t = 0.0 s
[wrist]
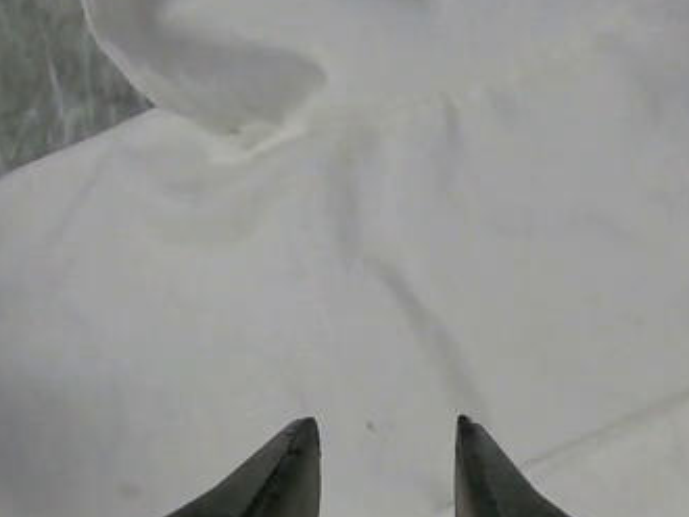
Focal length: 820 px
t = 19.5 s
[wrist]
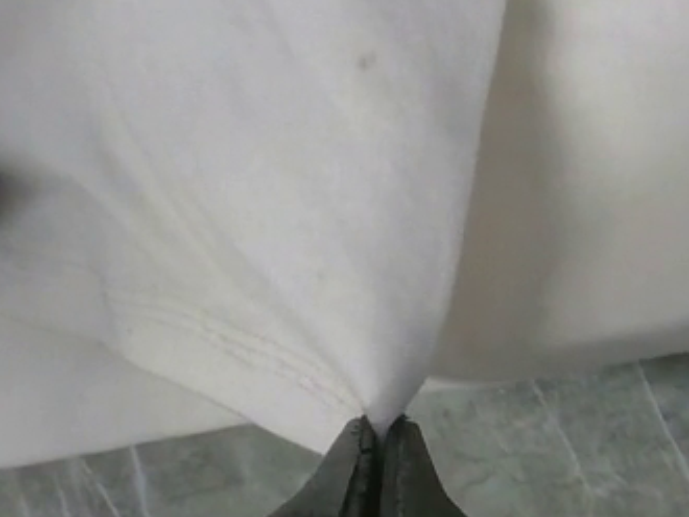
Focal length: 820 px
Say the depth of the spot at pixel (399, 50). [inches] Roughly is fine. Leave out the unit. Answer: 6
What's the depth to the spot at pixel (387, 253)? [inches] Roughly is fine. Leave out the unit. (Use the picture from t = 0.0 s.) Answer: 11
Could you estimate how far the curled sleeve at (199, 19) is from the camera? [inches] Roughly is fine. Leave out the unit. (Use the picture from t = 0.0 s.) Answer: 12
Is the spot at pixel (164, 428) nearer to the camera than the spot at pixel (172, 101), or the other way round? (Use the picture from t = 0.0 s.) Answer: spot at pixel (172, 101)
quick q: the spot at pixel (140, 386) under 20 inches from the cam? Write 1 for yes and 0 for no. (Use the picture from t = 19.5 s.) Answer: 1
